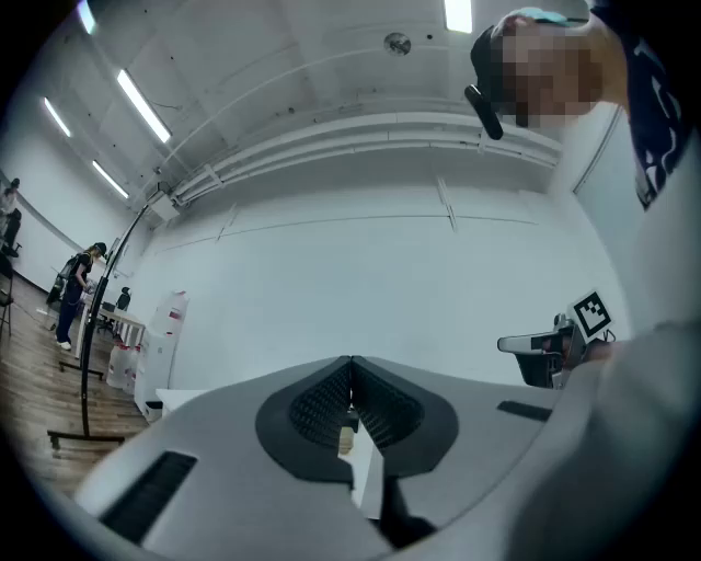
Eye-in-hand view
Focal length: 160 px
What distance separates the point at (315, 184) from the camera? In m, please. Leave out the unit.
1.72
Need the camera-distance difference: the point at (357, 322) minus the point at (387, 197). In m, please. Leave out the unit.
-0.42
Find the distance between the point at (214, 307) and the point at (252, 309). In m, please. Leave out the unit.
0.51
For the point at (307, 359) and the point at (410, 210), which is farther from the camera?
point at (410, 210)
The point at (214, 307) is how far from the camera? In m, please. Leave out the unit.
1.27
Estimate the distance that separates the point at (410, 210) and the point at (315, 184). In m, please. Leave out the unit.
1.11
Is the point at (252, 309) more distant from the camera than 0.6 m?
Yep.
